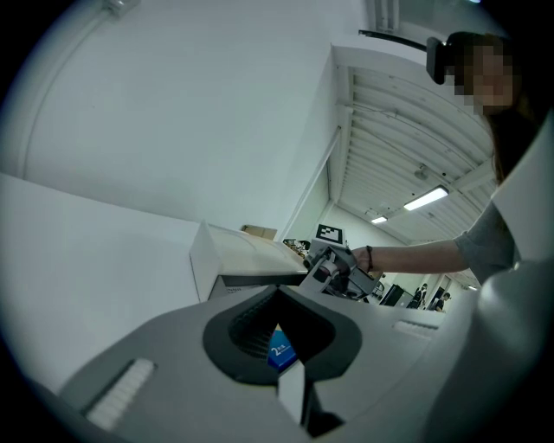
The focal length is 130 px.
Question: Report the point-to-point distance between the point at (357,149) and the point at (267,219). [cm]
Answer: Just about 225.5 centimetres.

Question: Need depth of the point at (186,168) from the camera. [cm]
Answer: Depth: 41.8 centimetres.

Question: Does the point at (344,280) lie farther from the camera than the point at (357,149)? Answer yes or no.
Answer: no

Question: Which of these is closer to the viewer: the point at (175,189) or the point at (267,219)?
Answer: The point at (175,189) is nearer.

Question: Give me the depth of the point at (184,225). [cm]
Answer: 35.1 centimetres or so.

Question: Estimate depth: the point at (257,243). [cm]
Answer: 30.8 centimetres or so.

